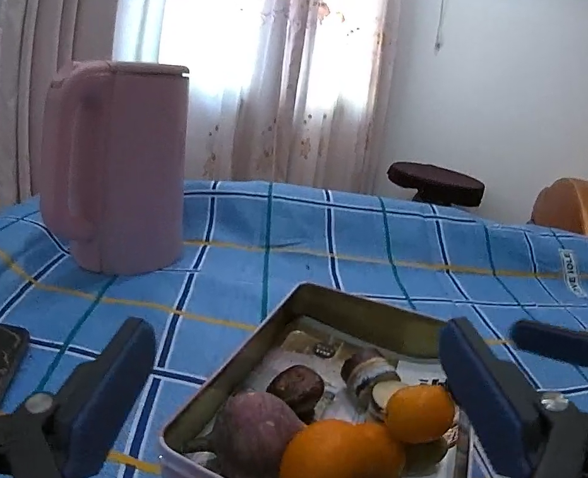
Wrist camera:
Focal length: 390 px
What's the depth to the surface at <535, 309>, in m? Roughly is fine. Just the number.
0.4
What's the depth to the surface at <285, 104>, in m? Roughly is fine. Just the number.
1.5
What's the depth to the surface at <314, 85>, in m? Roughly is fine. Just the number.
1.8
What's the depth to the surface at <505, 158>, in m? Roughly is fine. Just the number.
2.3
